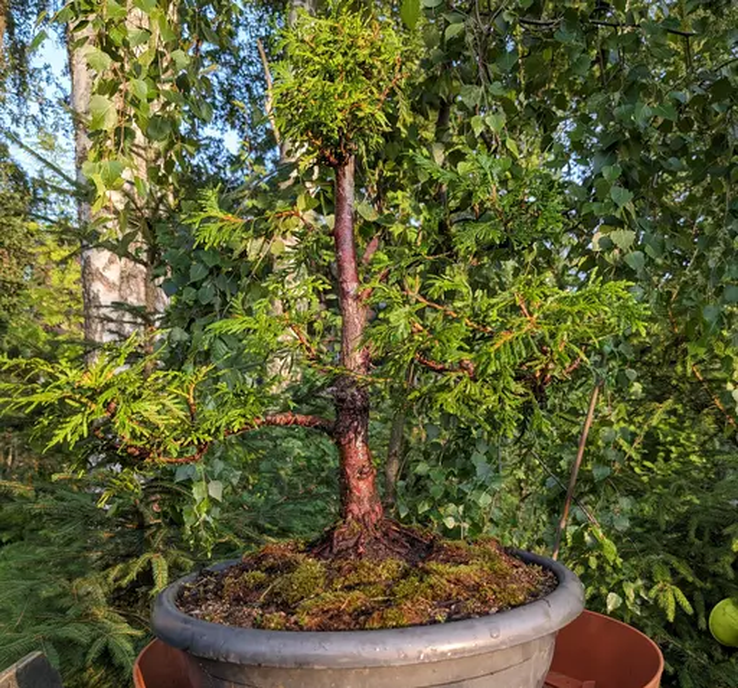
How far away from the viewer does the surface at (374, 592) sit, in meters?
0.785
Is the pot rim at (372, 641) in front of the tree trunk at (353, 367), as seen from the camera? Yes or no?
yes
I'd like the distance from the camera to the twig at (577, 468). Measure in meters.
1.204
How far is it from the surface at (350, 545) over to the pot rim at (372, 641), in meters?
0.183
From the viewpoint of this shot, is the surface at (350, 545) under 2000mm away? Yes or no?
yes
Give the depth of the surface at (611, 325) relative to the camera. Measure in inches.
31.4
